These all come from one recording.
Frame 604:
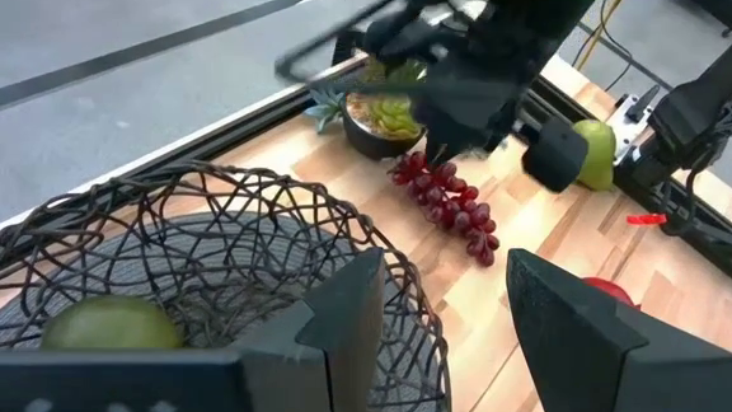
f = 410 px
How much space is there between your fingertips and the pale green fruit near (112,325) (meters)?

About 0.270 meters

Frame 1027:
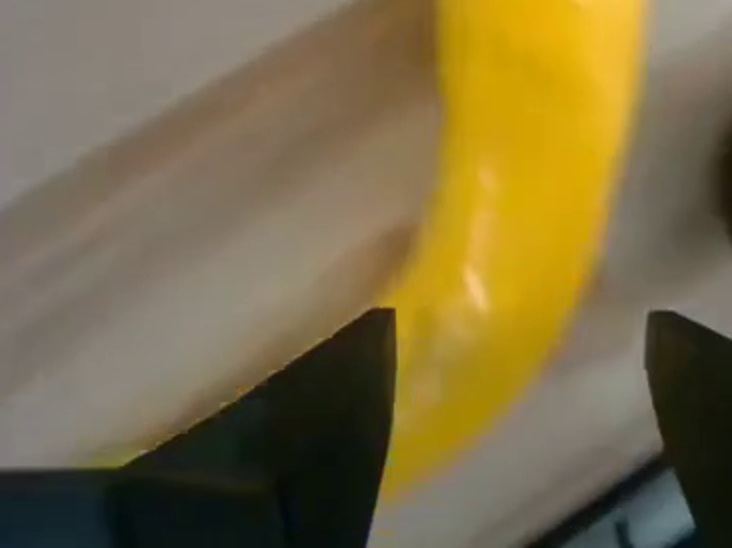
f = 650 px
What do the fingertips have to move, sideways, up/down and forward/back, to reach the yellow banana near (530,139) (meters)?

Right by 0.000 meters; up by 0.033 meters; forward by 0.004 meters

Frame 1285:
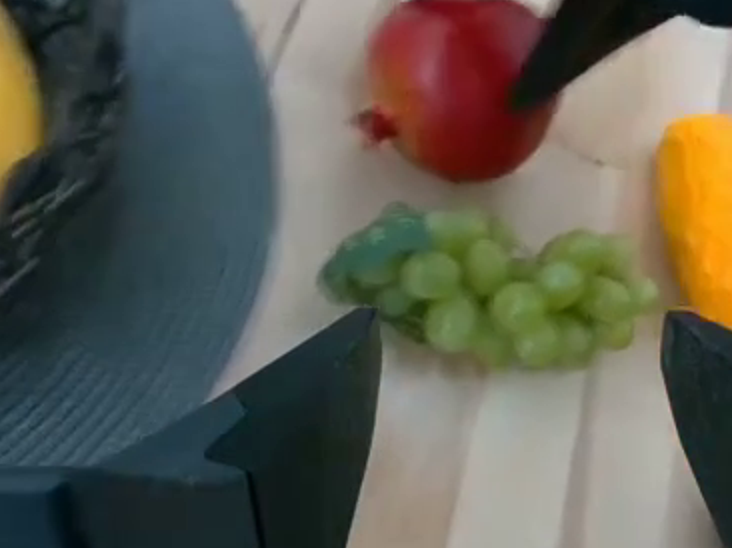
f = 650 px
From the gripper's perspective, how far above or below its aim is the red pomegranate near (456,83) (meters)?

Up by 0.023 meters

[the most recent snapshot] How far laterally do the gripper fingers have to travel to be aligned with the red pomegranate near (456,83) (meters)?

Left by 0.014 meters

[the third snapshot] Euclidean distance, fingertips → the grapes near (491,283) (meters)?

About 0.127 meters

